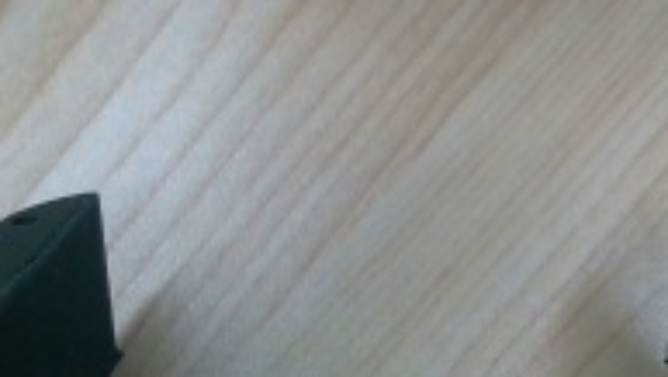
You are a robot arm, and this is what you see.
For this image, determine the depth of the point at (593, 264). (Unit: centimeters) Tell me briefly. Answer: About 11.9 centimeters from the camera.
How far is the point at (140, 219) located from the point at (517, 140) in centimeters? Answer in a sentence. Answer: It's about 6.4 centimeters.
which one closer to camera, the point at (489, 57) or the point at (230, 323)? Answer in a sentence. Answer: I'd say the point at (230, 323).
